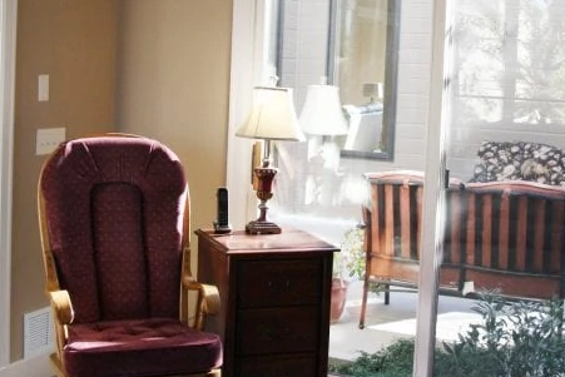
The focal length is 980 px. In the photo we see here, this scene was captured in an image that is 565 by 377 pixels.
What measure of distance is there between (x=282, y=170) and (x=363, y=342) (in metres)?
0.84

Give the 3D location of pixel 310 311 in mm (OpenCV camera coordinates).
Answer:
(110, 492, 4026)

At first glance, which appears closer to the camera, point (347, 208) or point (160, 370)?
point (160, 370)

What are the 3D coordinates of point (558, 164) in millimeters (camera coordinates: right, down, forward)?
(1119, -100, 4044)

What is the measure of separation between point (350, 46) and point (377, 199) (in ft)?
2.24

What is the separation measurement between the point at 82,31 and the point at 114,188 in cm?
93

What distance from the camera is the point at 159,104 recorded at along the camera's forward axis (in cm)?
466

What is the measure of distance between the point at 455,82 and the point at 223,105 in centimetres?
107

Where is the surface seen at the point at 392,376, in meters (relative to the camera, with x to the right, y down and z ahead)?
(0.48, 0.82, 4.39)

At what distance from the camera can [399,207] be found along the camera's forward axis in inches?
170

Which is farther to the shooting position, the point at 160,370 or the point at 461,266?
the point at 461,266

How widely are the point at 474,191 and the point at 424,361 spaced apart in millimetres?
762

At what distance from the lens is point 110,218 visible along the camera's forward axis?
3.89 meters

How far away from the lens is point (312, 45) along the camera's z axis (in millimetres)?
4368

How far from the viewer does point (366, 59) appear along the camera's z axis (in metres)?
4.28

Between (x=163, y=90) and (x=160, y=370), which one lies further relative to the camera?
(x=163, y=90)

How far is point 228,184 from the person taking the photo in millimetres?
4547

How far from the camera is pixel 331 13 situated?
432 cm

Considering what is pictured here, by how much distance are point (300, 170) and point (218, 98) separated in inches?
19.8

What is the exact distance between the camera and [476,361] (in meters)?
4.27

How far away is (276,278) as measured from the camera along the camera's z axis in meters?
3.96
